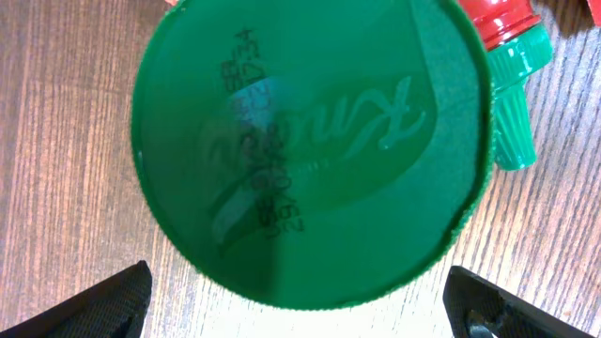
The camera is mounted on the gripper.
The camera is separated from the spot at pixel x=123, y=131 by 15.8 cm.
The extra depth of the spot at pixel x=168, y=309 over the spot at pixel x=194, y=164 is 9.9 cm.
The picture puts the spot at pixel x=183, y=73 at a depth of 6.1 cm.
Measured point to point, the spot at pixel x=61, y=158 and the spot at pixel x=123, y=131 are 4.2 cm apart.
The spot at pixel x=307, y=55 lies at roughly 5.8 cm from the camera.
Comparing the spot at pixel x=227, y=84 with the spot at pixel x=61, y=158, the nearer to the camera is the spot at pixel x=227, y=84.
